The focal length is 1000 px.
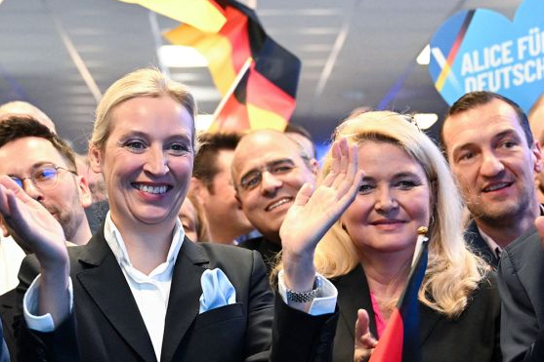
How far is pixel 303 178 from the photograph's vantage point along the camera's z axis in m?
3.41

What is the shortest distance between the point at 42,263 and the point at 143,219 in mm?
344

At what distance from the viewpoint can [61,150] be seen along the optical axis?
11.4 ft

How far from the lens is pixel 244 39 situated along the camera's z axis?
489 cm

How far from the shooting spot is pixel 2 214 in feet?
5.91

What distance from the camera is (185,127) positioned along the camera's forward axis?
2.21m

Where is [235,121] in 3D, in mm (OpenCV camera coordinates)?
(-168, -274, 4664)

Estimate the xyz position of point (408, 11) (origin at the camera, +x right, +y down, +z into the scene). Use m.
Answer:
(1.18, -1.47, 9.01)

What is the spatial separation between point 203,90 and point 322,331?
33.9 ft

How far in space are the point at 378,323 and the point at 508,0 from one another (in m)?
6.92

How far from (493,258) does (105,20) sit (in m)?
6.20

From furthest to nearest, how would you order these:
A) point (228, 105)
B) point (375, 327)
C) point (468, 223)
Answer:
1. point (228, 105)
2. point (468, 223)
3. point (375, 327)

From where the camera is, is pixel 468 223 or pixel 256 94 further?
pixel 256 94

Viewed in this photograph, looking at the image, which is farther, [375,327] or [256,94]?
[256,94]

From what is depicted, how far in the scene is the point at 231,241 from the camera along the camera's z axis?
4046 millimetres

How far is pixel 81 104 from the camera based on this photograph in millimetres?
12150

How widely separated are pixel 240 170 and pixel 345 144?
1.37 meters

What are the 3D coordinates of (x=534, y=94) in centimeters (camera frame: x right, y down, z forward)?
(113, -37, 450)

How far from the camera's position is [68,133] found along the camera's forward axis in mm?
13537

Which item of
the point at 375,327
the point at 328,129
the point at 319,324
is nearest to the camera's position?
the point at 319,324

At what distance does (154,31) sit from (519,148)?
6.48 metres

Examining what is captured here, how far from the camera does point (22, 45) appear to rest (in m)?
9.58

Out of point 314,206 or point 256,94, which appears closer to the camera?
point 314,206
